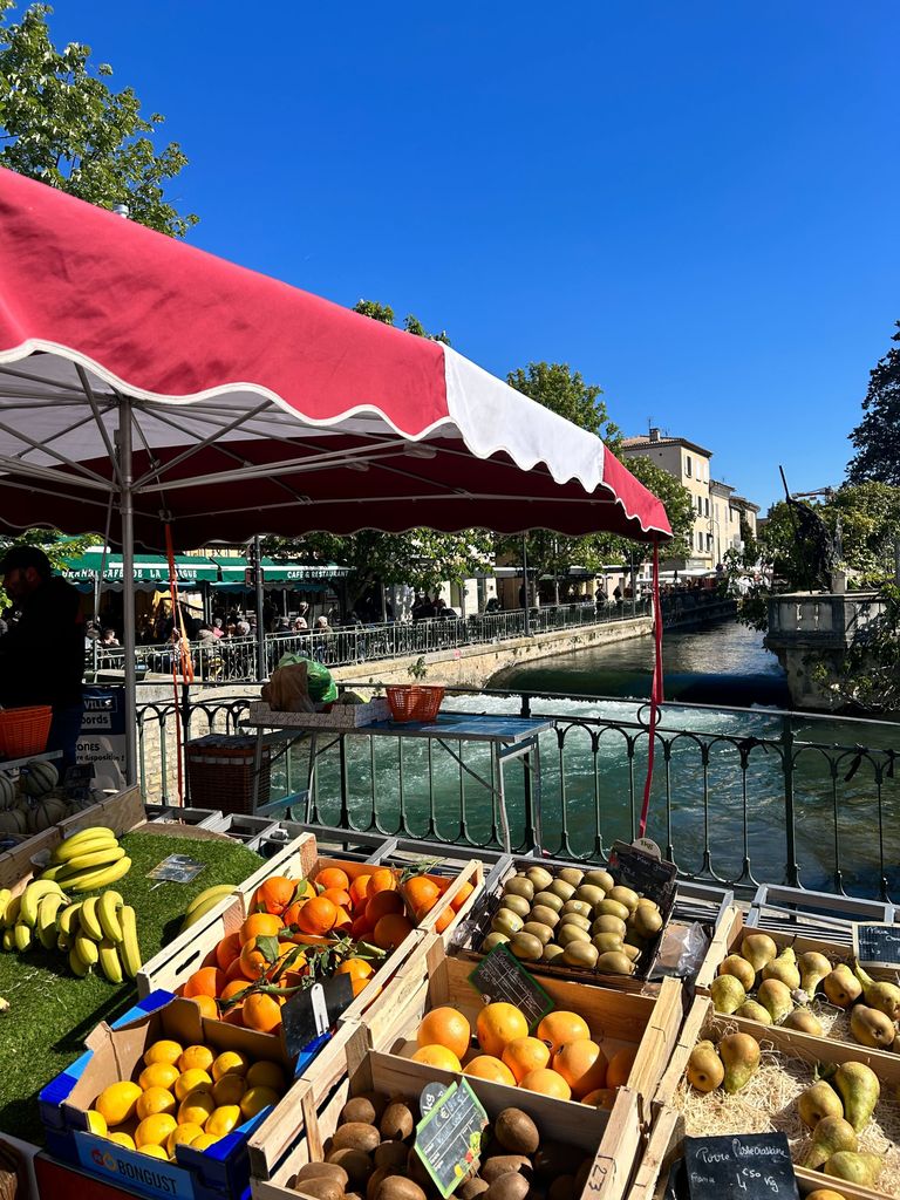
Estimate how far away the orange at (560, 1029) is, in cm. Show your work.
Edges: (537, 1038), (585, 1021)
Real size ≈ 13.6 cm
Size in pixels = √((585 - 537)² + (1038 - 1021)²) = 51 px
Focal length ≈ 800 px
Depth = focal length · real size / size in pixels = 800 · 13.6 / 51 = 213.3 cm
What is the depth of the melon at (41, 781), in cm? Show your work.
Edges: (39, 759), (39, 799)
Real size ≈ 18.0 cm
Size in pixels = 799 - 759 = 40 px
Depth = focal length · real size / size in pixels = 800 · 18.0 / 40 = 360.0 cm
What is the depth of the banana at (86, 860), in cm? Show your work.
Edges: (55, 874), (124, 850)
Real size ≈ 26.8 cm
Size in pixels = √((124 - 55)² + (874 - 850)²) = 73 px
Depth = focal length · real size / size in pixels = 800 · 26.8 / 73 = 293.7 cm
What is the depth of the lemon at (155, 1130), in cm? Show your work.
Edges: (136, 1130), (175, 1130)
Real size ≈ 9.5 cm
Size in pixels = 175 - 136 = 39 px
Depth = focal length · real size / size in pixels = 800 · 9.5 / 39 = 194.9 cm
